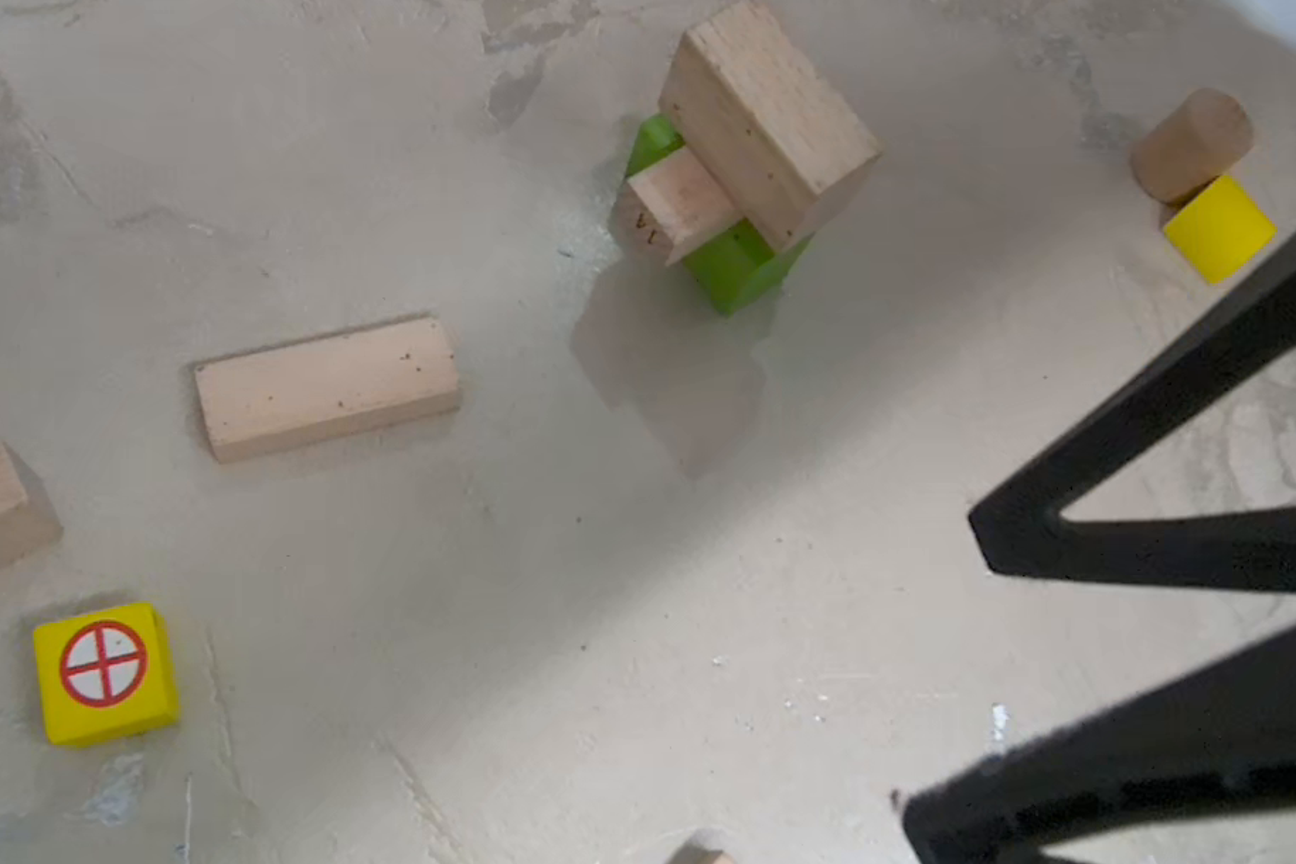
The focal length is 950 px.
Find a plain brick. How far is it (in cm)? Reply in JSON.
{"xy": [327, 387], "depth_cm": 28.5}
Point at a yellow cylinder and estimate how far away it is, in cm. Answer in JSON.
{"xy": [1213, 224], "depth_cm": 37.4}
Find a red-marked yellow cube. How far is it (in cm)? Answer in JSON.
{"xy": [101, 670], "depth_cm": 24.7}
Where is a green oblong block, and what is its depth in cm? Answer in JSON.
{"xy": [738, 274], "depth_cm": 31.7}
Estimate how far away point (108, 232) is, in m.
0.301
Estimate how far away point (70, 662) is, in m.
0.246
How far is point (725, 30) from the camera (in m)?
0.275
